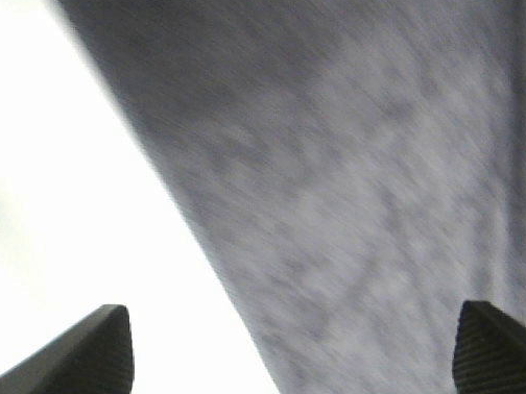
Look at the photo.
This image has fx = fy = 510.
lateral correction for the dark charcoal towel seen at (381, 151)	Right
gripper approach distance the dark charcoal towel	149 mm
